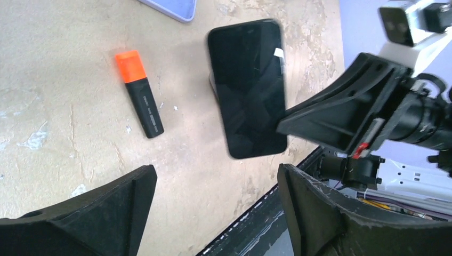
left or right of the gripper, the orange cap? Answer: Left
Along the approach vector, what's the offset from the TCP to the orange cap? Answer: 150 mm
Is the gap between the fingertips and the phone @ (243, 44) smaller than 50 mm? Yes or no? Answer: No
